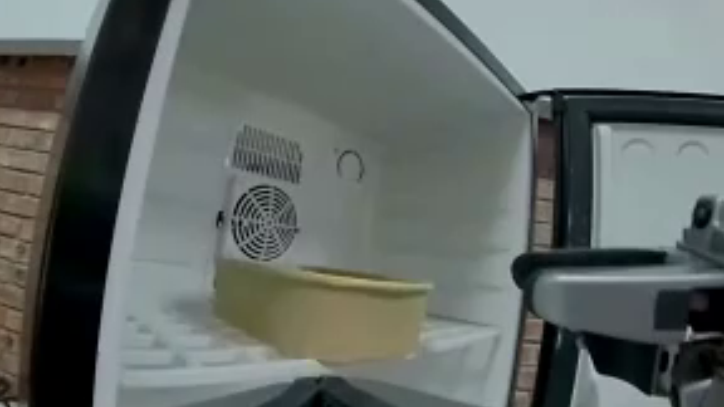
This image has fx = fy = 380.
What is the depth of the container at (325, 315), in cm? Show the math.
True span ≈ 4.8 cm
Opposite edges: (311, 357), (325, 270)
Span in pixels = √((325 − 311)² + (357 − 270)²) = 88 px
Distance = focal length × true span ÷ span in pixels = 380 × 4.8 ÷ 88 = 20.7 cm
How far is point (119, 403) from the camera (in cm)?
12.9
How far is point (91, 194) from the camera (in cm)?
11.6
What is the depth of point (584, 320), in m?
0.15
